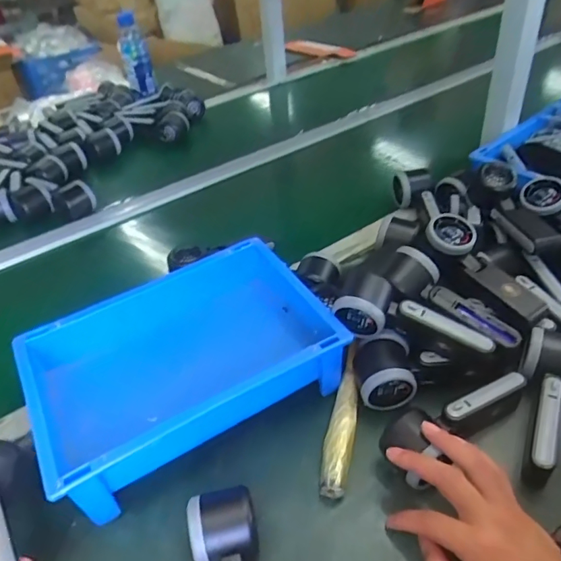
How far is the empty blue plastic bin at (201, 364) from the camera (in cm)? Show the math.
Endpoints: (38, 465), (352, 333)
Actual size: about 38.4 cm
Size in pixels = sqrt((352 - 38)^2 + (465 - 333)^2) = 341 px
Focal length: about 490 px
Depth = focal length * actual size / size in pixels = 490 * 38.4 / 341 = 55.2 cm
